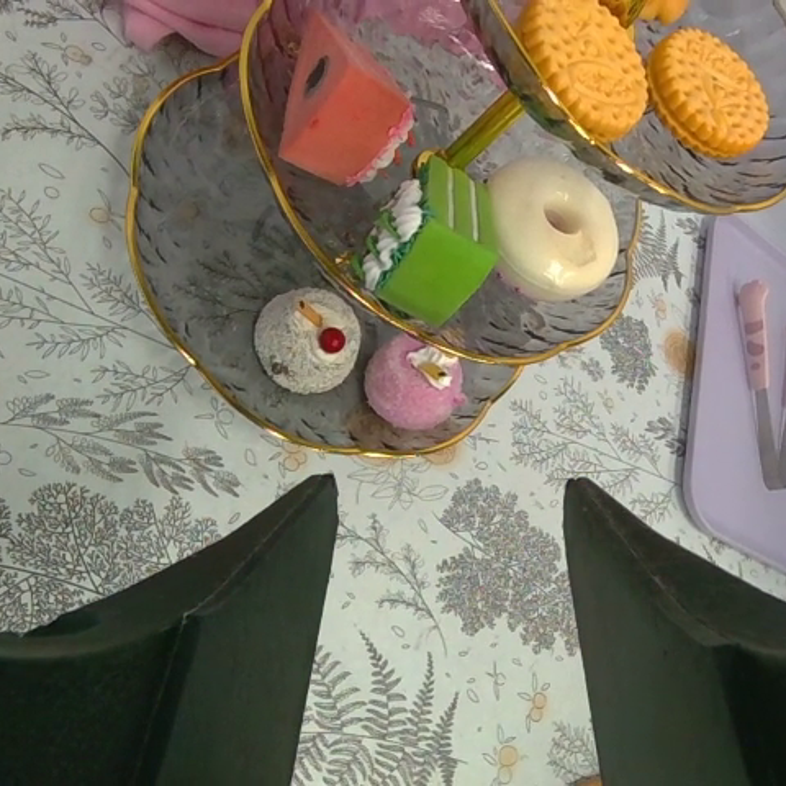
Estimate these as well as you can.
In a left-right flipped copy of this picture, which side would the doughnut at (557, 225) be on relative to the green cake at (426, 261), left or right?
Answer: left
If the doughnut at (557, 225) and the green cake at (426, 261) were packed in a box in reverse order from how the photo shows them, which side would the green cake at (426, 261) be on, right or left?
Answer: right
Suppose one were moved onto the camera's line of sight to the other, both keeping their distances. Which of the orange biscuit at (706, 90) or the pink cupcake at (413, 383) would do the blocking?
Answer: the orange biscuit
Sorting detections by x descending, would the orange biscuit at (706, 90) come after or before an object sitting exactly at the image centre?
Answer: before
